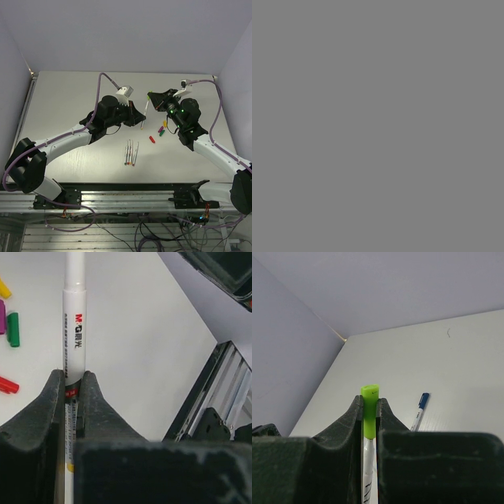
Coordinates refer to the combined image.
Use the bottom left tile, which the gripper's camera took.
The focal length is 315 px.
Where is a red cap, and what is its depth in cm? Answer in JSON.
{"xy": [1, 382], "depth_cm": 34.2}
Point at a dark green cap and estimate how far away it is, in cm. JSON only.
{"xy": [12, 329], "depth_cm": 37.1}
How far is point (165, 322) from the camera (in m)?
0.567
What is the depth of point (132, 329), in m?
0.510
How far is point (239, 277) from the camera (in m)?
0.115
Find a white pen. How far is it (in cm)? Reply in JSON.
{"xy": [74, 315], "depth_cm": 12.5}
